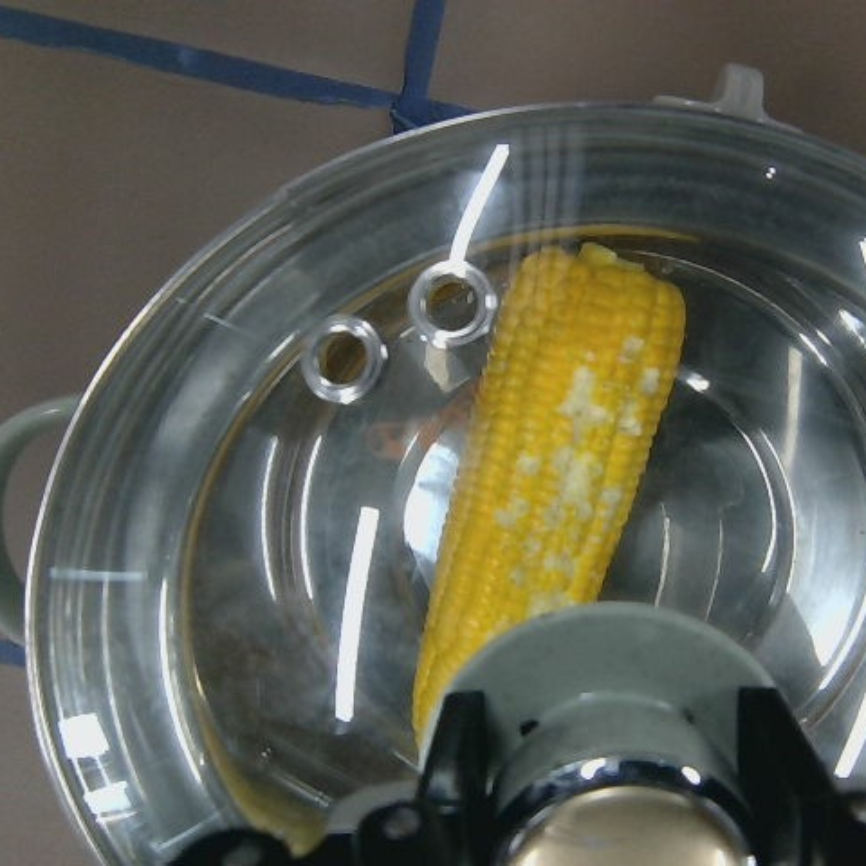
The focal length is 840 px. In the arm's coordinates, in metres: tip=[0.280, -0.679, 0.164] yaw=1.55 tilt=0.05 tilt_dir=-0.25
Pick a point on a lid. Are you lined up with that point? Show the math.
Lid: pixel (834, 468)
Where the gripper would land: (610, 735)
Error right in the image: about 0.075 m
Error up in the image: about 0.029 m
Image right, in the arm's axes = (cos(yaw), sin(yaw)) = (cos(1.55), sin(1.55)) = (0.021, 1.000)
Image up, in the arm's axes = (-sin(yaw), cos(yaw)) = (-1.000, 0.021)
Move = error right * image right + error up * image up = 0.075 * (0.021, 1.000) + 0.029 * (-1.000, 0.021) = (-0.027, 0.076) m
New position = tip + move = (0.280, -0.679) + (-0.027, 0.076) = (0.253, -0.603) m
Distance to move = sqrt((-0.027)^2 + 0.076^2) = 0.081 m
Lined up (within 0.02 m)? 0.081 >= 0.02, so no
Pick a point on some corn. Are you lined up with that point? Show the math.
Corn: pixel (552, 486)
Where the gripper would land: (610, 735)
Error right in the image: about -0.012 m
Error up in the image: about 0.032 m
Image right, in the arm's axes = (cos(yaw), sin(yaw)) = (cos(1.55), sin(1.55)) = (0.021, 1.000)
Image up, in the arm's axes = (-sin(yaw), cos(yaw)) = (-1.000, 0.021)
Move = error right * image right + error up * image up = -0.012 * (0.021, 1.000) + 0.032 * (-1.000, 0.021) = (-0.032, -0.011) m
New position = tip + move = (0.280, -0.679) + (-0.032, -0.011) = (0.248, -0.690) m
Distance to move = sqrt((-0.032)^2 + (-0.011)^2) = 0.034 m
Lined up (within 0.02 m)? 0.034 >= 0.02, so no
